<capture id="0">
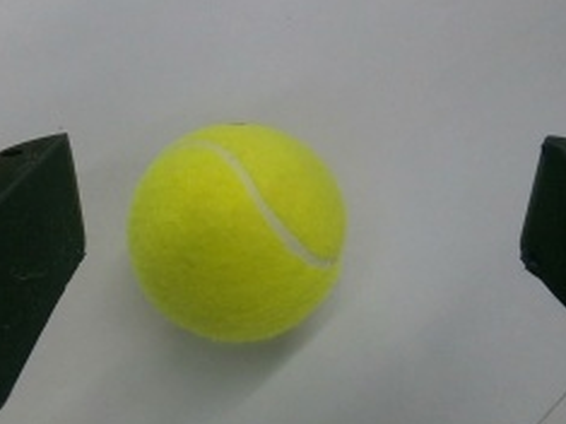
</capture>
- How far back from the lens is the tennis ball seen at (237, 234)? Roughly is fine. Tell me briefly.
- Looks like 5 in.
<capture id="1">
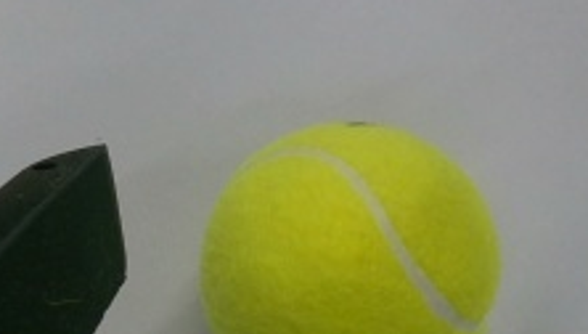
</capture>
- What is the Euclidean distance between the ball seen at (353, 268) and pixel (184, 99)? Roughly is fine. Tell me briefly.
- approx 4 in
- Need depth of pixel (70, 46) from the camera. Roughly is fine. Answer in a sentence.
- Pixel (70, 46) sits about 7 in away.
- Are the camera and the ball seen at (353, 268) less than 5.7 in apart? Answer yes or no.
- yes
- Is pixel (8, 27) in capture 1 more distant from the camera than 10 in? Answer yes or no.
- no
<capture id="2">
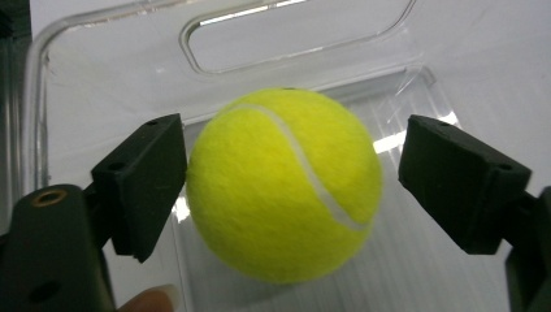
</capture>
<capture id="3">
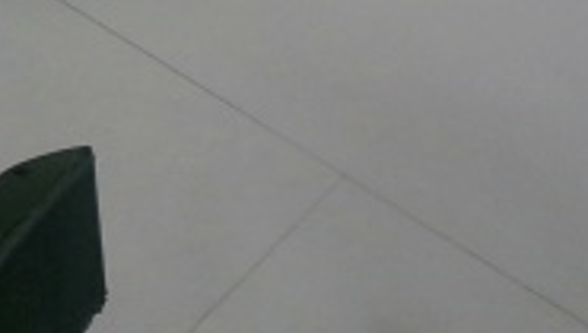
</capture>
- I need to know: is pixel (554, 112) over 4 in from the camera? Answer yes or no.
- yes
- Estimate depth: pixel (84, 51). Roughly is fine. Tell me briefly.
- Depth: 8 in.
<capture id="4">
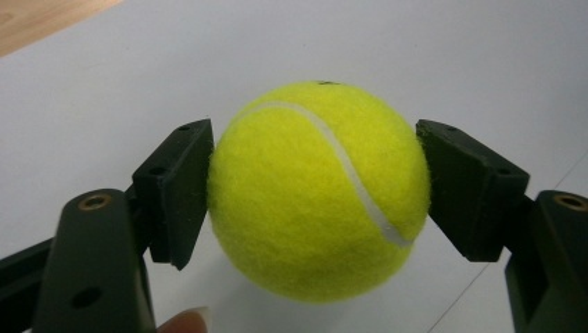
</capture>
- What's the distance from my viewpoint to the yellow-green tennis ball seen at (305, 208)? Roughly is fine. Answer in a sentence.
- That's 3 in.
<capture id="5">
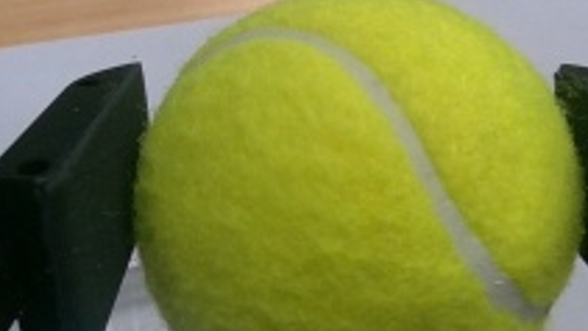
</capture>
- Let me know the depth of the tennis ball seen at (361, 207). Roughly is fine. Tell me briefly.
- About 3 in from the camera.
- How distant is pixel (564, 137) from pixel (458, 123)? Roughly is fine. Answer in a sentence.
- The distance is about 1 in.
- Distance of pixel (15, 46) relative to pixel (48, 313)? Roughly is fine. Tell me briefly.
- Straight line: 9 in.
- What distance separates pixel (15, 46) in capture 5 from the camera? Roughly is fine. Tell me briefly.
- Approximately 11 in.
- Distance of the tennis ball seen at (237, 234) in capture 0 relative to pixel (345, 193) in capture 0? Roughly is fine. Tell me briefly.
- Close to 3 in.
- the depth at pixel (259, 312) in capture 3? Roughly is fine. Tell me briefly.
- 6 in from the camera.
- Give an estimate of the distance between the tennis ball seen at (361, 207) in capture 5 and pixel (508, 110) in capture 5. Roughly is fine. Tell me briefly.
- Close to 1 in.
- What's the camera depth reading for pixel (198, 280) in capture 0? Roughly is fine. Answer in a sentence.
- The camera is 5 in from pixel (198, 280) in capture 0.
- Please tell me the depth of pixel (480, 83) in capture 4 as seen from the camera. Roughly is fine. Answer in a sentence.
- It's roughly 9 in from the lens.
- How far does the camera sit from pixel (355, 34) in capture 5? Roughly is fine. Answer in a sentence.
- Pixel (355, 34) in capture 5 sits about 3 in away.
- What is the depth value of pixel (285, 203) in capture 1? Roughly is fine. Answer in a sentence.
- That's 4 in.
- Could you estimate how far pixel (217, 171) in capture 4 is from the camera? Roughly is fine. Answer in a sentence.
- I'd say 4 in.
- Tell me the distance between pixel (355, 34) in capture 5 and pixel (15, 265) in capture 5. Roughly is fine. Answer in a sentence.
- My estimate is 2 in.
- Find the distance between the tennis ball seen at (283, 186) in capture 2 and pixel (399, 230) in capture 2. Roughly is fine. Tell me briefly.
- Straight line: 3 in.
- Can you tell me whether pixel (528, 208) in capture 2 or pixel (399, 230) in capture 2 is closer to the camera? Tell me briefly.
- Pixel (528, 208) in capture 2, I think.
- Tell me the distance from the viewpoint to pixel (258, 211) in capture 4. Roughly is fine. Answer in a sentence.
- It's about 3 in away.
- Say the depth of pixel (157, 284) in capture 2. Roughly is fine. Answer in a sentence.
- Pixel (157, 284) in capture 2 sits about 5 in away.
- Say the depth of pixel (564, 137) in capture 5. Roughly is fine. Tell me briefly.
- About 4 in.
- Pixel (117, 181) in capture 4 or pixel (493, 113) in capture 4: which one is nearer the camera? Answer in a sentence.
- It's pixel (117, 181) in capture 4.
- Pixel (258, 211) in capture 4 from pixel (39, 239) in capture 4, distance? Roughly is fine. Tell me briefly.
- ~6 in
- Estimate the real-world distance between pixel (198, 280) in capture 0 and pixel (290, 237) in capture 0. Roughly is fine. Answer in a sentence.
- That's roughly 1 in.
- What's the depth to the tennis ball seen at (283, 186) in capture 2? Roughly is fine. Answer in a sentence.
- It's roughly 3 in from the lens.
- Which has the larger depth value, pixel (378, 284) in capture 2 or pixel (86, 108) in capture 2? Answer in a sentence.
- Pixel (86, 108) in capture 2 is the more distant one.
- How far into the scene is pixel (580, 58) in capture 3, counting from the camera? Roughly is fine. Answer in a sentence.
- The depth is 8 in.
